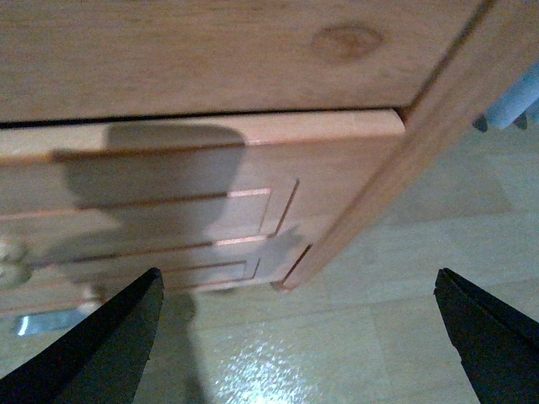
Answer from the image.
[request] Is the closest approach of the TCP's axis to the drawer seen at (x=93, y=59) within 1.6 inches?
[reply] no
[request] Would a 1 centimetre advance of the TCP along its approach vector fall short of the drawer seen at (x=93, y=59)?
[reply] yes
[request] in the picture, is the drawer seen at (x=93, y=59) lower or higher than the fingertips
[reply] higher
